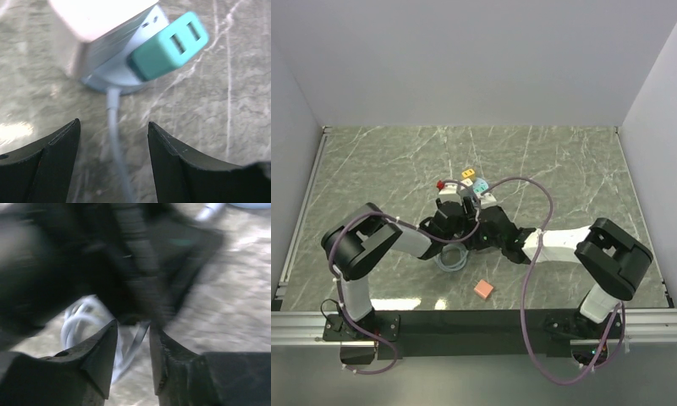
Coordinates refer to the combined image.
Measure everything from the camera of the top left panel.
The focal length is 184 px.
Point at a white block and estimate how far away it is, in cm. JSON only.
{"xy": [98, 18], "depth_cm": 8.4}
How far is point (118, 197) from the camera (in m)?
0.154
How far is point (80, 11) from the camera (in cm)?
8.2
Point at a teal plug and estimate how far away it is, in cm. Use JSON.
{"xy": [168, 46], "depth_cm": 10.7}
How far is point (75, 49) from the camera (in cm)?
9.1
